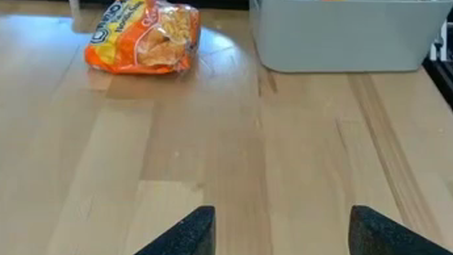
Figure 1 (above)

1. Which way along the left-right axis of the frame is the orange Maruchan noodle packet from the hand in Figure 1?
left
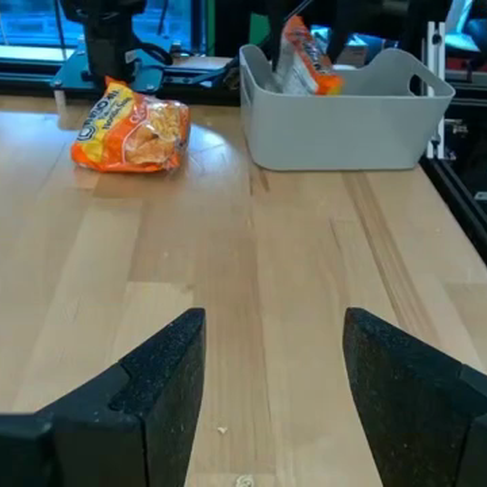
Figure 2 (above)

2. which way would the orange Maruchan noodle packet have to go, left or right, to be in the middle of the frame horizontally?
right
